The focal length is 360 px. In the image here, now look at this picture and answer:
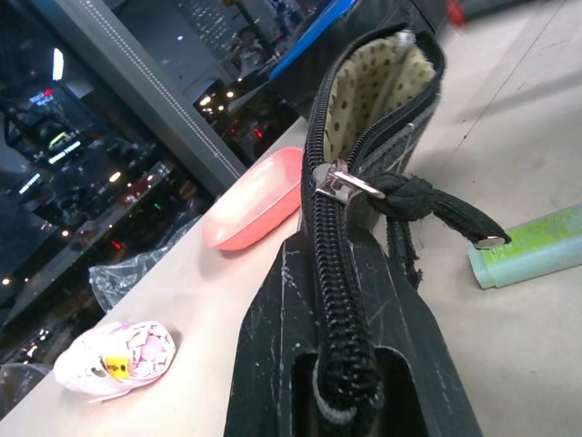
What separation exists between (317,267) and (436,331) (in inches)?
0.92

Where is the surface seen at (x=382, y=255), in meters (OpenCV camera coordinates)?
(0.019, 0.007, 0.073)

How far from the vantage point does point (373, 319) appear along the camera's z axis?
0.061 m

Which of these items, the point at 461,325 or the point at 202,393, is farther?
the point at 202,393

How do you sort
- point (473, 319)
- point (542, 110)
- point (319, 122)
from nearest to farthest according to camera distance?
point (319, 122)
point (473, 319)
point (542, 110)

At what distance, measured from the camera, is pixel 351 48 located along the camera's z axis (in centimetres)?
14.3

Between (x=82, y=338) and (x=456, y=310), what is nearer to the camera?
(x=456, y=310)

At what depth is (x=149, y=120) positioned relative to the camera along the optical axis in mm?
728

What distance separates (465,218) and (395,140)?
0.116 ft

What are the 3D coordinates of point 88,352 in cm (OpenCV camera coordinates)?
(-16.7, 11.1, 29.5)

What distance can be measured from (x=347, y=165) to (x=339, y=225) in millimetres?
28

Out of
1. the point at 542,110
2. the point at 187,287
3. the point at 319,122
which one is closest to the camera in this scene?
the point at 319,122

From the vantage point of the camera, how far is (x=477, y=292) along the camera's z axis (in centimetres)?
16.8

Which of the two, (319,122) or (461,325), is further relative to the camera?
(461,325)

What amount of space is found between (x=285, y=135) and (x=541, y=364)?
20.70 inches

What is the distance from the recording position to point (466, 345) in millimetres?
152

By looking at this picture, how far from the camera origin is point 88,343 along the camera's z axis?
309mm

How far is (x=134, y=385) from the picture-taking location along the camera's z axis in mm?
285

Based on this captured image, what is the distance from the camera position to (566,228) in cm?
15.4

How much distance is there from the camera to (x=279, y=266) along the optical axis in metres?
0.073

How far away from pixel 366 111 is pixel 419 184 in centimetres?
8.1

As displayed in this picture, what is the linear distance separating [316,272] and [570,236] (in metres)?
0.142

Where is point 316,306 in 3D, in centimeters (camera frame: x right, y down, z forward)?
(0.5, 1.6, 6.4)
